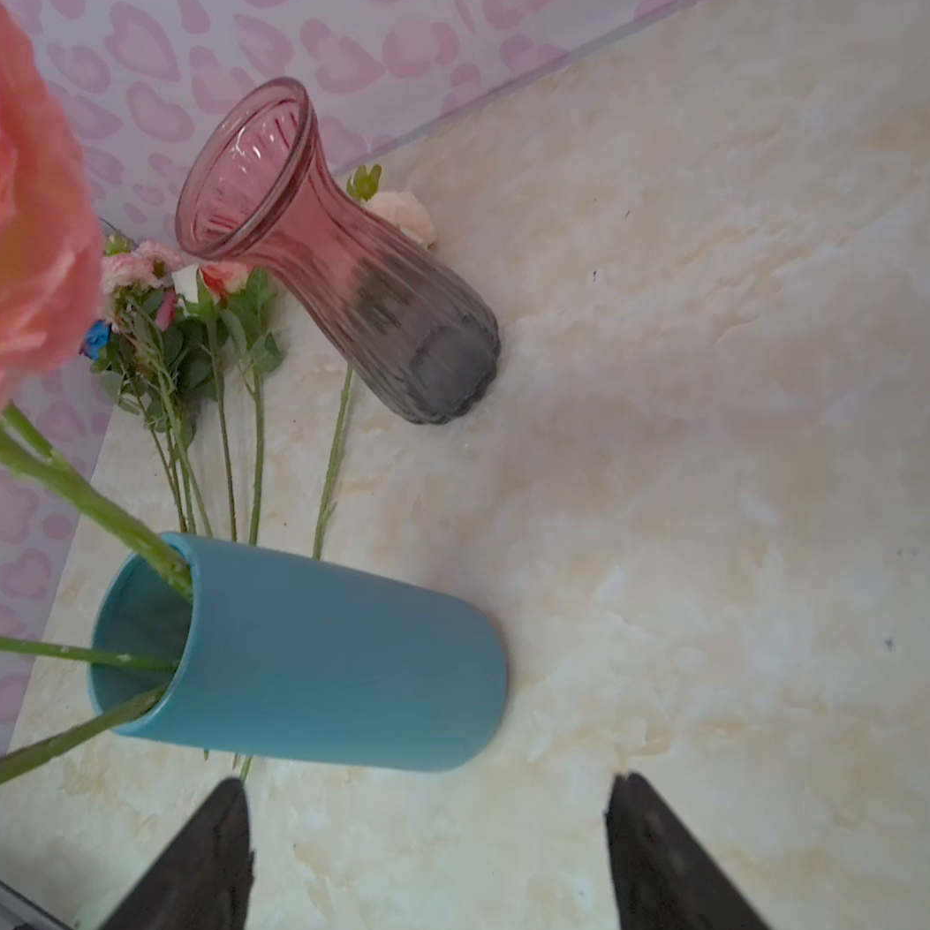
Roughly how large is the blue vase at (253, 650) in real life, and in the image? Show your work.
True size ≈ 21.6 cm
Edge pixels: (95, 624), (506, 694)
Size in pixels = √((506 − 95)² + (694 − 624)²) = 417 px
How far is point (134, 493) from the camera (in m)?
0.675
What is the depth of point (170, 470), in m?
0.592
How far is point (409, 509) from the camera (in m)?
0.448
